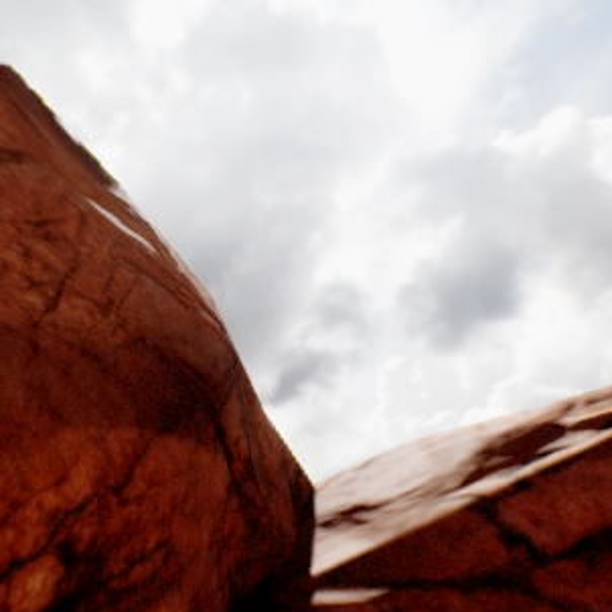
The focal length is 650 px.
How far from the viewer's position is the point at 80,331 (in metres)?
7.33

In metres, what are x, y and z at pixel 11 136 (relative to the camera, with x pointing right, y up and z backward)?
(-4.44, 2.54, -9.12)

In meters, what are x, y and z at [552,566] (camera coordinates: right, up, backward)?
(3.05, -3.35, -8.99)

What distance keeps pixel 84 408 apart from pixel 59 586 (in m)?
1.80

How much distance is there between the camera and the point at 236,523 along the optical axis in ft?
29.4

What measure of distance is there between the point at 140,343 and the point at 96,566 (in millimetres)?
2859

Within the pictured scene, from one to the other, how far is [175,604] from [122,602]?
36.4 inches

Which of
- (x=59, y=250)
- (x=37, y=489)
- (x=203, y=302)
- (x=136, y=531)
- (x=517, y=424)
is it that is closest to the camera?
(x=37, y=489)

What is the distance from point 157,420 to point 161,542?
1.40m

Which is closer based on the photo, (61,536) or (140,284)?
(61,536)

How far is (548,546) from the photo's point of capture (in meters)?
9.21

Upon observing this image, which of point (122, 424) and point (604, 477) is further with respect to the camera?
point (604, 477)

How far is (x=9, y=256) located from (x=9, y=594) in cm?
380

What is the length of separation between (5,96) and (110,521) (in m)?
7.32

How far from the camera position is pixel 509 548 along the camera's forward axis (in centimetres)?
922

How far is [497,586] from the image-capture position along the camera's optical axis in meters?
8.66

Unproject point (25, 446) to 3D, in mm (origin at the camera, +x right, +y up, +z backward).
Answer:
(-2732, -1373, -5906)

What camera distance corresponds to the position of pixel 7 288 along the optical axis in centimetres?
692

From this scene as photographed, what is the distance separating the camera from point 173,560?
7.17m

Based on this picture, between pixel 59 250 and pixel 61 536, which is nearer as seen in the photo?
pixel 61 536

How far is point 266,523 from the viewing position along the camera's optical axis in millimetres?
9587

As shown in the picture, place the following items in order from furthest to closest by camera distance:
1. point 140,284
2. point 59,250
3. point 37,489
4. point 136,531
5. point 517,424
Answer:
1. point 517,424
2. point 140,284
3. point 59,250
4. point 136,531
5. point 37,489

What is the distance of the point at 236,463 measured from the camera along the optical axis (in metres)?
9.11
